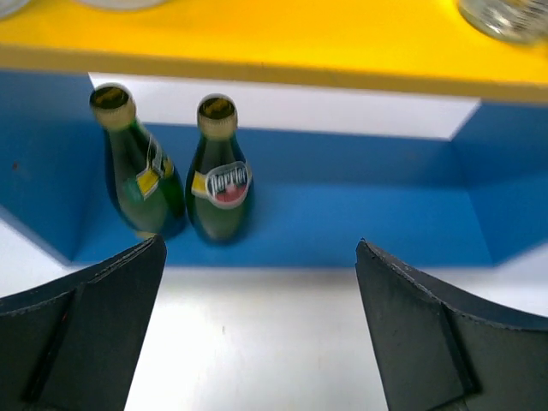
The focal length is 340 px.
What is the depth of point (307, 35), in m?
0.157
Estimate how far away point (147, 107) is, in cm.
47.3
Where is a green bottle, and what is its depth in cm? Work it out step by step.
Position in the image: (143, 181)
Edges: (105, 172), (162, 151)
Size in the image = sqrt((162 - 105)^2 + (172 - 151)^2) = 61 px
True size ≈ 4.9 cm
Distance = focal length * true size / size in the image = 340 * 4.9 / 61 = 27.3 cm
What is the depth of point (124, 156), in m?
0.257
